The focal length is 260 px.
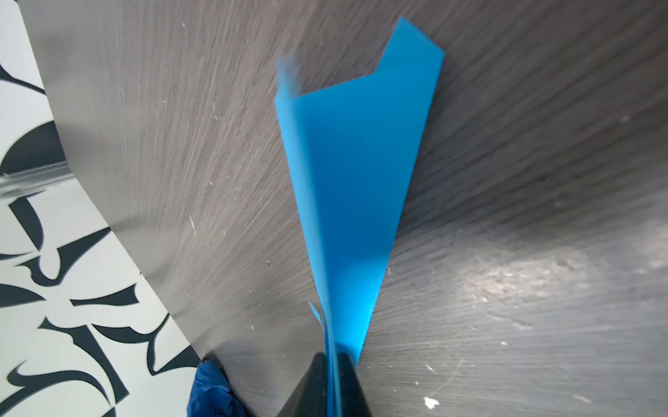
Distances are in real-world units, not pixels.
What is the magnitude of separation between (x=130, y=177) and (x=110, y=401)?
19.32 inches

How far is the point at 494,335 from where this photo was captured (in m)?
0.10

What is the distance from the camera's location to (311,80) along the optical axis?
0.11 meters

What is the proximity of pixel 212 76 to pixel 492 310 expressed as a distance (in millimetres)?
173

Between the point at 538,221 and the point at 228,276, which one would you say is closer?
the point at 538,221

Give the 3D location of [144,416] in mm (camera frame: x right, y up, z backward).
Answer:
(-399, -411, -541)

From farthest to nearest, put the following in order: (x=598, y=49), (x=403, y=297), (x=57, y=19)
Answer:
(x=57, y=19) > (x=403, y=297) > (x=598, y=49)

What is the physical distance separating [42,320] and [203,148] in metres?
0.63

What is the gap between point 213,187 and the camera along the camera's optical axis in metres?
0.20

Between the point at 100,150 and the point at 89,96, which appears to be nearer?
the point at 89,96

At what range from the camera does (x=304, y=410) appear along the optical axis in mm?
66

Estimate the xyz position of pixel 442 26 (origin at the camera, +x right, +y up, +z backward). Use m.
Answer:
(0.031, 0.048, -0.075)

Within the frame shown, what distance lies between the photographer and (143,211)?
0.35 meters

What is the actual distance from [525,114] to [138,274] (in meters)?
0.77

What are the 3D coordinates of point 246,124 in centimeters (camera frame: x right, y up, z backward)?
(-4.8, 4.3, -14.5)

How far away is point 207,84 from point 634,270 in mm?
192

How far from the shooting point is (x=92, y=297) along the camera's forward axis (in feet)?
1.84

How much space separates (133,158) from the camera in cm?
28.7

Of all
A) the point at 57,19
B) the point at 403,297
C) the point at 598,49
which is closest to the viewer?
the point at 598,49

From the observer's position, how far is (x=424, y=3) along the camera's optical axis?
76mm

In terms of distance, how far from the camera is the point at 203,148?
185mm

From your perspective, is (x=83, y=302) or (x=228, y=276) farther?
(x=83, y=302)
